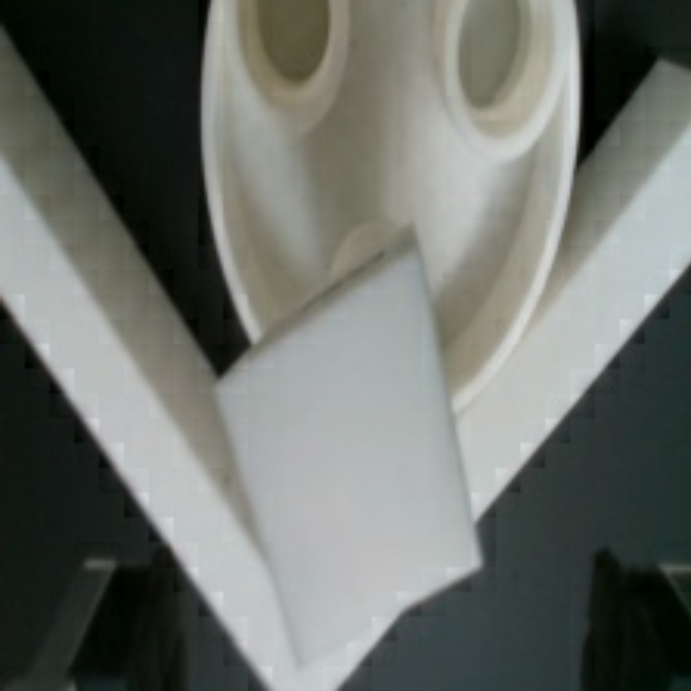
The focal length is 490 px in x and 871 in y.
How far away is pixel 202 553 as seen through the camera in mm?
164

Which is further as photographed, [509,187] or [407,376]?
[509,187]

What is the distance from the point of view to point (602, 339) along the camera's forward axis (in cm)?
14.2

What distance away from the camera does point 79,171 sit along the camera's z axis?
162 millimetres

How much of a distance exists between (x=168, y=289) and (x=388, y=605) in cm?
11.9

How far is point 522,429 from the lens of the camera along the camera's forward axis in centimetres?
14.9

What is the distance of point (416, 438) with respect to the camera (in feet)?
0.26

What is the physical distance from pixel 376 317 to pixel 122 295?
11.1 cm

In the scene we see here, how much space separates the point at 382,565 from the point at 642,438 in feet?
0.48

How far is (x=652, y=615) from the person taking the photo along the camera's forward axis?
0.236 ft

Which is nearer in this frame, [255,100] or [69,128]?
[255,100]

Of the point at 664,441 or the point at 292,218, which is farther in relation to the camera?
the point at 664,441

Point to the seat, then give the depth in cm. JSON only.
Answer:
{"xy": [373, 184], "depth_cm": 15.8}

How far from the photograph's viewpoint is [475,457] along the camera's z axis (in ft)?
0.50

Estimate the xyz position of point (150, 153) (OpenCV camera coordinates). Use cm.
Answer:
(-6.5, -3.6, 16.4)

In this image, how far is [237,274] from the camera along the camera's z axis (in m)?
0.14

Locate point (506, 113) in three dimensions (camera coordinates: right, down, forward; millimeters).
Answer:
(46, -38, 140)
